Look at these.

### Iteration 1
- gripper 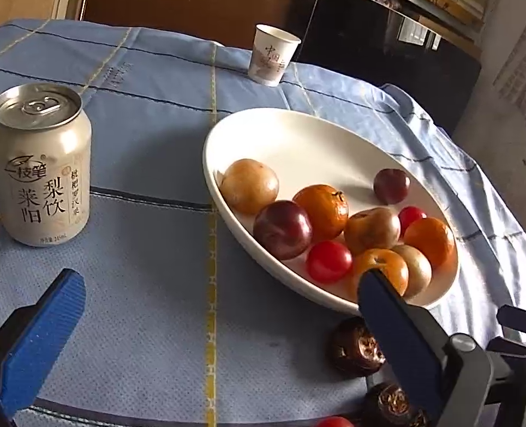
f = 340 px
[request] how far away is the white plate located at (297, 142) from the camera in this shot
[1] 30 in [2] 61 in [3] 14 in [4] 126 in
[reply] [3] 14 in

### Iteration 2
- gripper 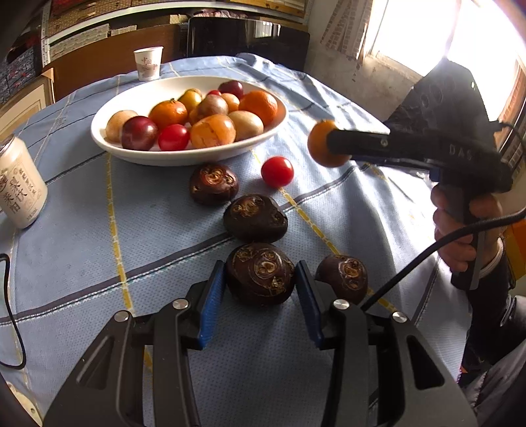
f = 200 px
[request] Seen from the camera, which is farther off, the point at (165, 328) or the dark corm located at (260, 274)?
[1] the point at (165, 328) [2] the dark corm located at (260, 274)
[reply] [2] the dark corm located at (260, 274)
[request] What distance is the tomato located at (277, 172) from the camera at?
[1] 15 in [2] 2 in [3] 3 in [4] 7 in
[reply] [4] 7 in

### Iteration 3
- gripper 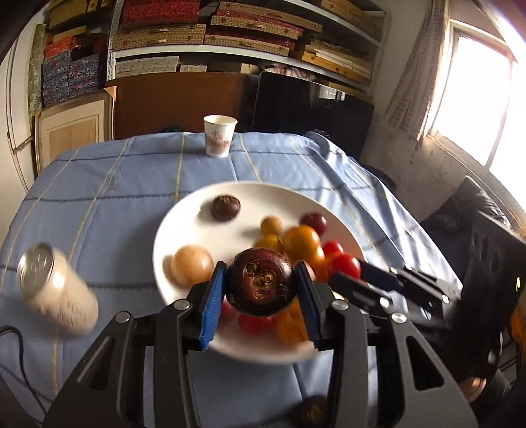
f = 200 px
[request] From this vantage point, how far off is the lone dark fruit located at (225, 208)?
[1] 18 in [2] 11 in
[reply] [2] 11 in
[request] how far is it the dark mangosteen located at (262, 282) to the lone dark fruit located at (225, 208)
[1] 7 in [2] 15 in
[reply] [1] 7 in

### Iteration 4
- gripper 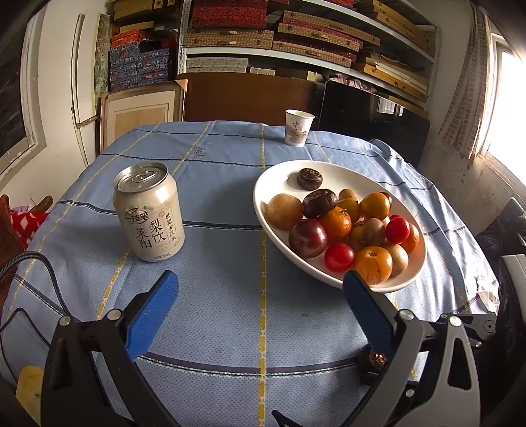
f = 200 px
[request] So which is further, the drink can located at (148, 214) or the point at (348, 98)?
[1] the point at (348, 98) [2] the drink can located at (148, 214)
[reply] [1] the point at (348, 98)

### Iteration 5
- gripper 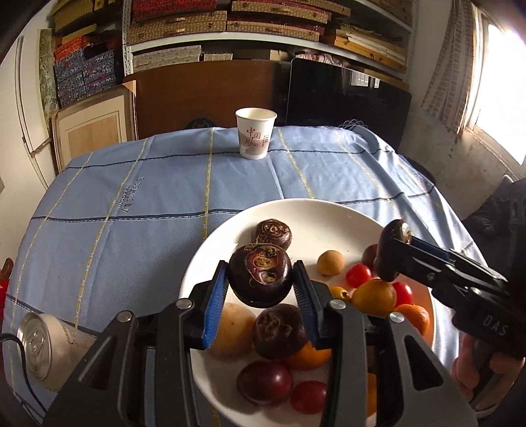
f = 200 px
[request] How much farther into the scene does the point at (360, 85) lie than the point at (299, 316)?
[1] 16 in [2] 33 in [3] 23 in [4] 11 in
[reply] [2] 33 in
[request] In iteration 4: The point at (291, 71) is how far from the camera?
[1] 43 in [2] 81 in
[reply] [1] 43 in
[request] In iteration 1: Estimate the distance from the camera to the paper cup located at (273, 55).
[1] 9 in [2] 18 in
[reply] [2] 18 in
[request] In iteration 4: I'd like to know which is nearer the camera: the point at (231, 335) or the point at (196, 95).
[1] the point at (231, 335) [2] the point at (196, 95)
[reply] [1] the point at (231, 335)
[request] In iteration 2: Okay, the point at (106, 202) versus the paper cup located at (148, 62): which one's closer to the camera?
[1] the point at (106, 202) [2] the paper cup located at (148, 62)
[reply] [1] the point at (106, 202)
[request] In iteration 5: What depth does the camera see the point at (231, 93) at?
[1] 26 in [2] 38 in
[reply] [2] 38 in
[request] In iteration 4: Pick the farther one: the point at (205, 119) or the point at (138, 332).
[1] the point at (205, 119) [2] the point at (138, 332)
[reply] [1] the point at (205, 119)
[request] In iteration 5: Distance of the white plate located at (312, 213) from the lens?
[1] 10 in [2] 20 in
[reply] [1] 10 in
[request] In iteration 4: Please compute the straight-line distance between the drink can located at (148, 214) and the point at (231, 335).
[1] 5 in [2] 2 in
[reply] [1] 5 in
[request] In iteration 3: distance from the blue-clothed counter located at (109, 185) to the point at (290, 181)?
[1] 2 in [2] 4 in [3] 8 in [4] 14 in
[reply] [4] 14 in
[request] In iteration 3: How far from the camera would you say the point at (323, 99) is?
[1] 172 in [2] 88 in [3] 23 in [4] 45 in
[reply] [4] 45 in
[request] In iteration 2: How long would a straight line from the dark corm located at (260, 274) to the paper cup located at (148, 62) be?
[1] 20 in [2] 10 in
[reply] [1] 20 in
